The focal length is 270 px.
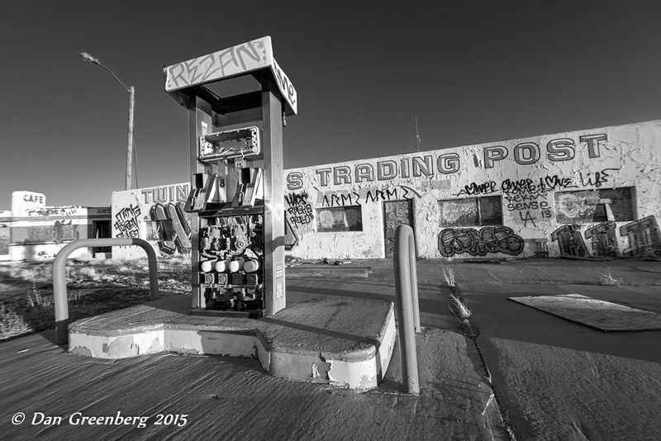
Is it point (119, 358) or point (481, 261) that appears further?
point (481, 261)

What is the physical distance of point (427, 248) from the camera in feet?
33.1

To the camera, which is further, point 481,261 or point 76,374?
point 481,261

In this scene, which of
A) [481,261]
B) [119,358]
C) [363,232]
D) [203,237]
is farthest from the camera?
[363,232]

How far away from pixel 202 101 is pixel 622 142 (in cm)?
1200

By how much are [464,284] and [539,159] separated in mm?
6957

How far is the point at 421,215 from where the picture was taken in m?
10.3

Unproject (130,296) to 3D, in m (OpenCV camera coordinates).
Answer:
(-3.73, 1.42, 5.11)

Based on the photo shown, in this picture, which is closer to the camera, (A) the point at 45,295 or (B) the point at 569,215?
(A) the point at 45,295

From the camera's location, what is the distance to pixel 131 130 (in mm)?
13148

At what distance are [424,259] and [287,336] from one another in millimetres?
8545

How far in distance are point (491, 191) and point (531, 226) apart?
1720 mm

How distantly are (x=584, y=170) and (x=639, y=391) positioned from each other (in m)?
9.94

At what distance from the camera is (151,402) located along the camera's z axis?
69.6 inches

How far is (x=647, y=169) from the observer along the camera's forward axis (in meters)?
8.41

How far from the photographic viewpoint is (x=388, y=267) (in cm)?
807

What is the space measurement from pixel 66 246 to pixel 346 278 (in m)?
4.76

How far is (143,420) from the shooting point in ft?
5.26

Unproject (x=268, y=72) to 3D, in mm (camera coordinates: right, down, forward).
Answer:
(-633, -1524, 2820)

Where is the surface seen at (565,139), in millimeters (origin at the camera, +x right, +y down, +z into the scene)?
(7791, -2670, 9094)

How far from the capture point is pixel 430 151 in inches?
408

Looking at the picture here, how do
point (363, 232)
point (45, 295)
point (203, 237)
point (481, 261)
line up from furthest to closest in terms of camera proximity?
point (363, 232)
point (481, 261)
point (45, 295)
point (203, 237)

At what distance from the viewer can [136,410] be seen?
1.70 m
